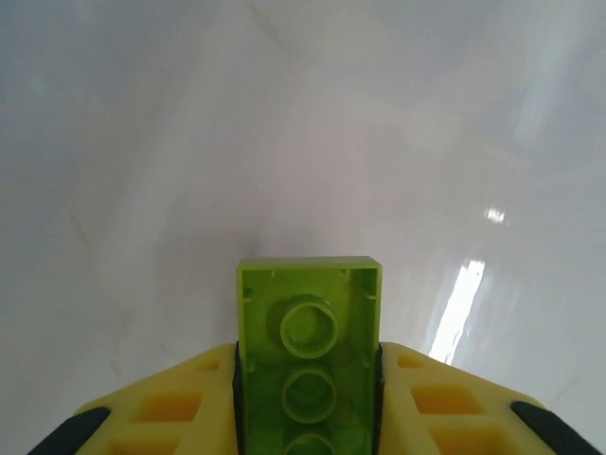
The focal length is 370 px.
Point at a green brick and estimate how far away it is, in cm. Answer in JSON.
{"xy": [308, 310], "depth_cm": 8.3}
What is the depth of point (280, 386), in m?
0.08
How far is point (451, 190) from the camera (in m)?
0.15
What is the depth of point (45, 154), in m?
0.14
